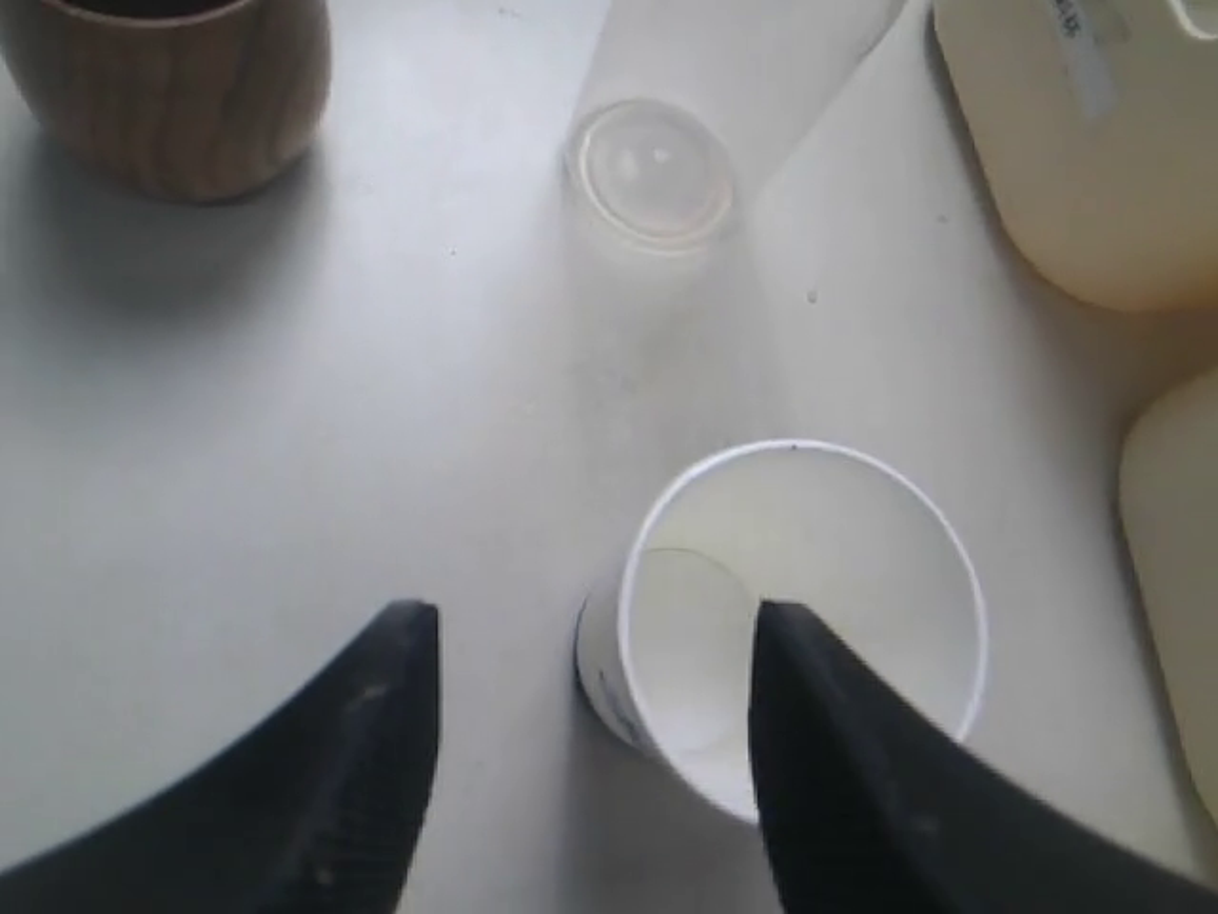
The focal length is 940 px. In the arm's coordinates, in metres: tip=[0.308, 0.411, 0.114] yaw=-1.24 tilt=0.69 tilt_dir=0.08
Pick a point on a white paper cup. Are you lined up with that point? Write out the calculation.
White paper cup: pixel (864, 553)
Going straight down, the gripper lands at: (490, 690)
Error right in the picture ≈ 0.074 m
Error up in the picture ≈ 0.028 m
Picture right, in the arm's axes = (cos(yaw), sin(yaw)) = (cos(-1.24), sin(-1.24)) = (0.325, -0.946)
Picture up, in the arm's axes = (-sin(yaw), cos(yaw)) = (0.946, 0.325)
Move = error right × picture right + error up × picture up = 0.074 × (0.325, -0.946) + 0.028 × (0.946, 0.325) = (0.051, -0.061) m
Goal = tip + move = (0.308, 0.411) + (0.051, -0.061) = (0.359, 0.350) m
Length of the move = √(0.051² + (-0.061)²) = 0.080 m
Lined up (within 0.02 m)? 0.080 ≥ 0.02, so no
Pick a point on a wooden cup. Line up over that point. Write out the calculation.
Wooden cup: pixel (172, 86)
Going straight down, the gripper lands at: (490, 690)
Error right in the picture ≈ -0.081 m
Error up in the picture ≈ 0.123 m
Picture right, in the arm's axes = (cos(yaw), sin(yaw)) = (cos(-1.24), sin(-1.24)) = (0.325, -0.946)
Picture up, in the arm's axes = (-sin(yaw), cos(yaw)) = (0.946, 0.325)
Move = error right × picture right + error up × picture up = -0.081 × (0.325, -0.946) + 0.123 × (0.946, 0.325) = (0.090, 0.117) m
Goal = tip + move = (0.308, 0.411) + (0.090, 0.117) = (0.398, 0.528) m
Length of the move = √(0.090² + 0.117²) = 0.148 m
Lined up to begin with (within 0.02 m)? 0.148 ≥ 0.02, so no
